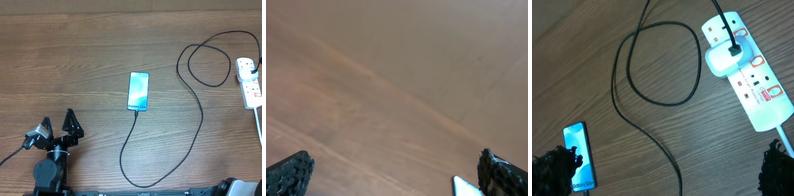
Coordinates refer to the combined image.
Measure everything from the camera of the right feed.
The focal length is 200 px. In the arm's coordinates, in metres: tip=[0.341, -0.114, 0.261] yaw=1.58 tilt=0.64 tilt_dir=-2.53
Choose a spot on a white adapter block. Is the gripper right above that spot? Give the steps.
White adapter block: at (720, 63)
Spot straight below the gripper: (731, 118)
Gap right in the image ≈ -0.008 m
Gap up in the image ≈ 0.088 m
Image right, in the arm's axes = (cos(yaw), sin(yaw)) = (cos(1.58), sin(1.58)) = (-0.009, 1.000)
Image up, in the arm's axes = (-sin(yaw), cos(yaw)) = (-1.000, -0.009)
Move = gap right · image right + gap up · image up = -0.008 · (-0.009, 1.000) + 0.088 · (-1.000, -0.009) = (-0.088, -0.009) m
New position = tip + move = (0.341, -0.114) + (-0.088, -0.009) = (0.253, -0.123) m
Distance to move = √((-0.088)² + (-0.009)²) = 0.088 m
Lined up (within 0.02 m)? 0.088 ≥ 0.02, so no
